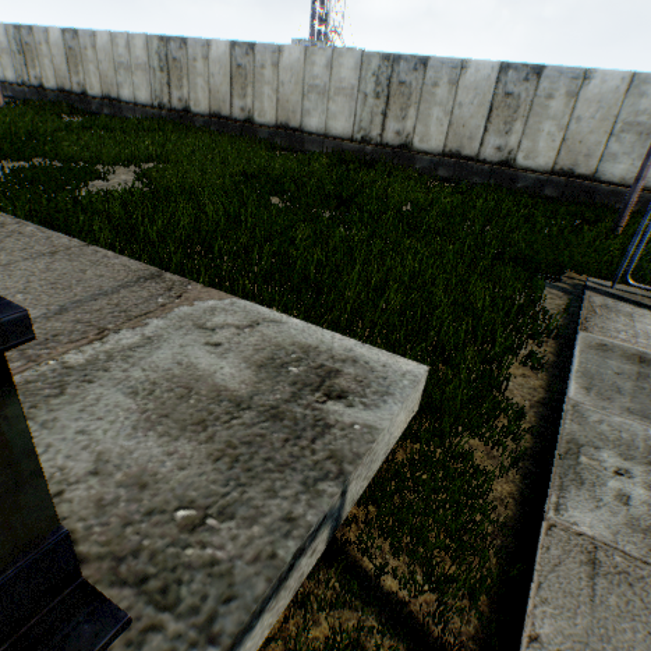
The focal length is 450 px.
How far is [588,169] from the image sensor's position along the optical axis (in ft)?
48.9

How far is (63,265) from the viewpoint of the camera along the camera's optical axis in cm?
534

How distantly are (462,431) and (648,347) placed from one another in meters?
3.79

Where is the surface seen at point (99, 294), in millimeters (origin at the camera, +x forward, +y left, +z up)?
(4759, 2434, 315)

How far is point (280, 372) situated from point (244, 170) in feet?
38.1

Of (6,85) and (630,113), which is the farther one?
(6,85)

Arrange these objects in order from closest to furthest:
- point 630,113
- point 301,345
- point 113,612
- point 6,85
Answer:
point 113,612
point 301,345
point 630,113
point 6,85

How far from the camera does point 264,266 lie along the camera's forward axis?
7.21 m

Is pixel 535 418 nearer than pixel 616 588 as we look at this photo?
No

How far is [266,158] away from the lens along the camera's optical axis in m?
15.3

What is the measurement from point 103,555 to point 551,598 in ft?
8.94

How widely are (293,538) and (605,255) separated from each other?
8957 mm

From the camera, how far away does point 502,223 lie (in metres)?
11.4

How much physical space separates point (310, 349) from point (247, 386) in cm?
85

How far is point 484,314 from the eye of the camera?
6107 mm

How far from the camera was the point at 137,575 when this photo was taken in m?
2.11

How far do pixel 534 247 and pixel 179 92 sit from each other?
1867cm

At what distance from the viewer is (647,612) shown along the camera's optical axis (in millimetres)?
2774

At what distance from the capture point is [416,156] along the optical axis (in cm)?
1731

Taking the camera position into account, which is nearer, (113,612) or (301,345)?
(113,612)

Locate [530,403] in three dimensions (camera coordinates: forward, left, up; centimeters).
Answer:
(503, -229, -89)

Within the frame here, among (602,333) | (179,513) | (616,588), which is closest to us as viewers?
(179,513)

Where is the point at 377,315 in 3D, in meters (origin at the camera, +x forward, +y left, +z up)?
(5.89, -0.67, 0.11)
